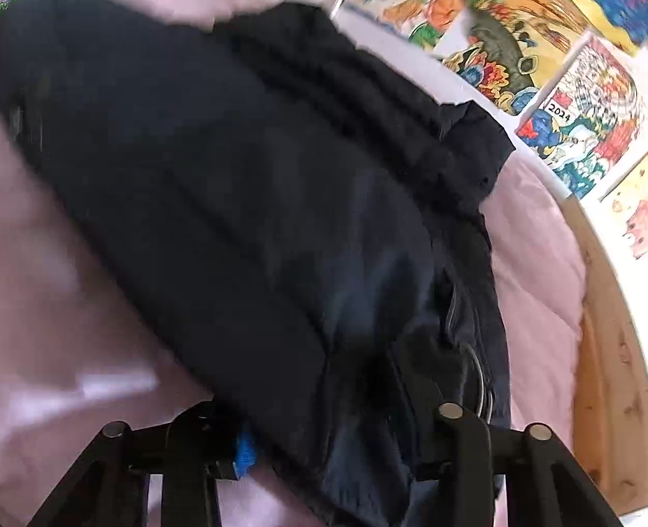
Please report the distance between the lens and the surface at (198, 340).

9.0 cm

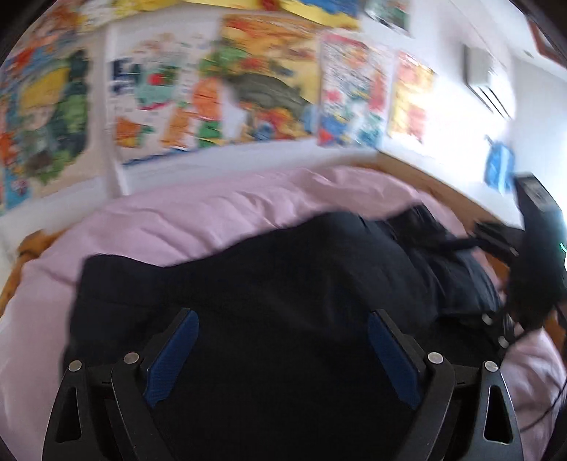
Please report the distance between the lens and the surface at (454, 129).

92.2 cm

